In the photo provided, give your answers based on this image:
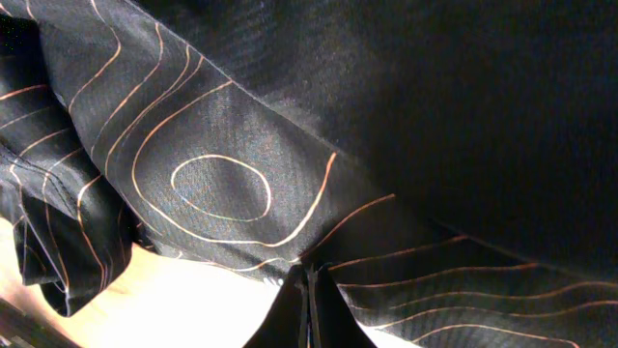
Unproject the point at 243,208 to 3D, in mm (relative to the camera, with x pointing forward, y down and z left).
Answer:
(97, 11, 19)

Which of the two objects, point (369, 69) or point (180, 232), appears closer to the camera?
point (369, 69)

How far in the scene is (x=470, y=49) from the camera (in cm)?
6.3

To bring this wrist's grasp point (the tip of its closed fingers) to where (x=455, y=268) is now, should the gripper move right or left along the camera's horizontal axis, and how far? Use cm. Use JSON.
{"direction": "right", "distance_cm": 4.1}

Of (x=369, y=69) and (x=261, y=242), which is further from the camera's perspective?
(x=261, y=242)

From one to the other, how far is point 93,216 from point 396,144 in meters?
0.16

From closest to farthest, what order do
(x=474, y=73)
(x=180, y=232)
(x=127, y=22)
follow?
(x=474, y=73) < (x=127, y=22) < (x=180, y=232)

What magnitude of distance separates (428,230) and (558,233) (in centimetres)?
2.8

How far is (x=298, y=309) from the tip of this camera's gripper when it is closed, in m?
0.03

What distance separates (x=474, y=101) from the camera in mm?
66

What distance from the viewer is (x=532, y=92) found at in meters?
0.06

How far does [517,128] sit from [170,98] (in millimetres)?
92

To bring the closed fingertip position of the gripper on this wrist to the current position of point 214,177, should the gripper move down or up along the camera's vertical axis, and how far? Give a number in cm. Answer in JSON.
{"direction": "up", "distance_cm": 3.3}

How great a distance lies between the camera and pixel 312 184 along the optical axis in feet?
0.28

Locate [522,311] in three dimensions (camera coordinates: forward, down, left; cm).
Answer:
(8.2, 3.7, -5.7)

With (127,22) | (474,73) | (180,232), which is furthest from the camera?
(180,232)

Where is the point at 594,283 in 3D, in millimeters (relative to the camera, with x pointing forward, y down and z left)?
(71, 25, -66)

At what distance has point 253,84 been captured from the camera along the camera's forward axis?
3.03 inches

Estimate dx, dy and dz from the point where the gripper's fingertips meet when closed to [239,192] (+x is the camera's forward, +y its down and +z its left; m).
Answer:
(0.001, -0.029, 0.020)

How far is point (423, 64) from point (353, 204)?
0.128 feet

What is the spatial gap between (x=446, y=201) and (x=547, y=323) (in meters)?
0.04

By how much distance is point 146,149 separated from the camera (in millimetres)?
103

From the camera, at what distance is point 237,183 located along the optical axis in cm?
9.4

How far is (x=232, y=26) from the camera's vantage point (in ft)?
0.24

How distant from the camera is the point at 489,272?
0.08 metres

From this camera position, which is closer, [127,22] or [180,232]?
[127,22]

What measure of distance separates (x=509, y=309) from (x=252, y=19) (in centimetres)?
9.8
